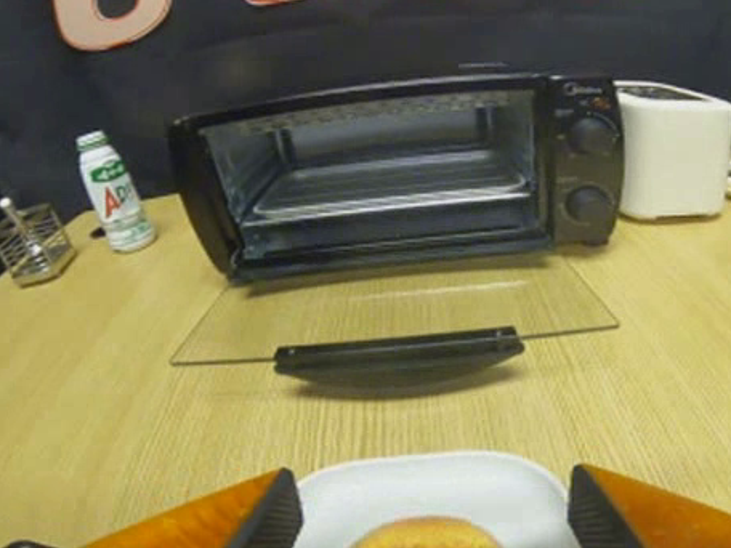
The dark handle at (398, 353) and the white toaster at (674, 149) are 34.9cm apart.
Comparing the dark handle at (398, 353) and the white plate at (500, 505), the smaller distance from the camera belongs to the white plate.
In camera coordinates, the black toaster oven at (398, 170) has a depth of 52.4cm.
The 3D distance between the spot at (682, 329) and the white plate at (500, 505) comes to 20.1cm.
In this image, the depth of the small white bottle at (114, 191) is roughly 59.2cm.
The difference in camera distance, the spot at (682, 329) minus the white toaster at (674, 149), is -10.0cm.
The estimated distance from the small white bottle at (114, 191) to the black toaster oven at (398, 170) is 35.2cm.
